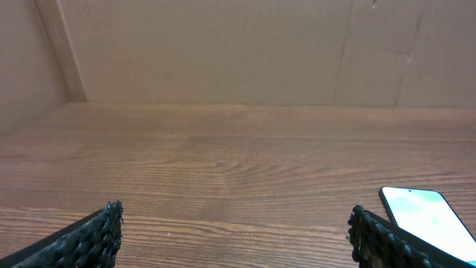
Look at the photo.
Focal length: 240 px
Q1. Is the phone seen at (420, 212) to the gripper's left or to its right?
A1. right

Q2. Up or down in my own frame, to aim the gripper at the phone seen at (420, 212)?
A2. down

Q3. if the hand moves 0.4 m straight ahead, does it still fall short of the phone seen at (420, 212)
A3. no

